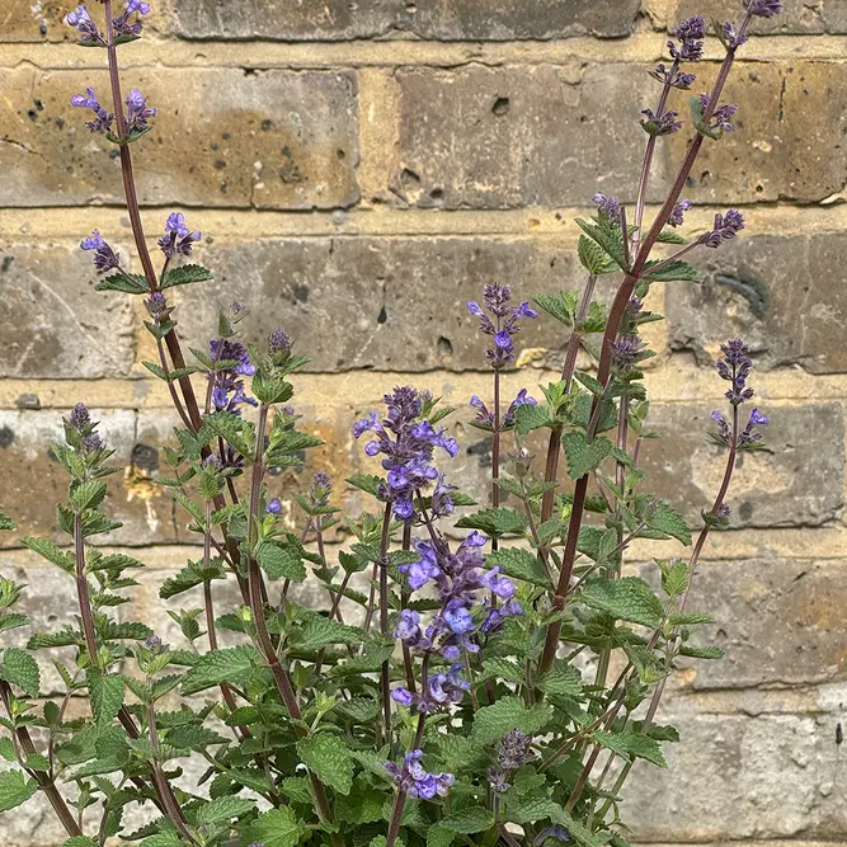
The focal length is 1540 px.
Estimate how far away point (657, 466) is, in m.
0.830
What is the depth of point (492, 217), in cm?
80.8
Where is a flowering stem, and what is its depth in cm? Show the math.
Pixel: (611, 339)
Opposite edges: (540, 669), (748, 14)
Apparent span = √((748 − 540)² + (669 − 14)²) = 687 px
Actual span ≈ 23.8 cm
Depth = focal length × actual span / apparent span = 1540 × 23.8 / 687 = 53.4 cm
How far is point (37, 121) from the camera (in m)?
0.791
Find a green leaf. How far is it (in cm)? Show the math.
Pixel: (625, 600)
Opposite edges: (583, 588), (662, 611)
Apparent span = √((662 − 583)² + (611 − 588)²) = 82 px
Actual span ≈ 3.0 cm
Depth = focal length × actual span / apparent span = 1540 × 3.0 / 82 = 56.3 cm
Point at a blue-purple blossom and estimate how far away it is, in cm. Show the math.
Pixel: (405, 450)
Opposite edges: (399, 387), (412, 517)
Apparent span = √((412 − 399)² + (517 − 387)²) = 131 px
Actual span ≈ 4.6 cm
Depth = focal length × actual span / apparent span = 1540 × 4.6 / 131 = 54.1 cm
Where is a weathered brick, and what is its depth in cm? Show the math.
Pixel: (377, 299)
Opposite edges: (183, 310), (564, 283)
Apparent span = √((564 − 183)² + (310 − 283)²) = 382 px
Actual span ≈ 20.1 cm
Depth = focal length × actual span / apparent span = 1540 × 20.1 / 382 = 81.0 cm
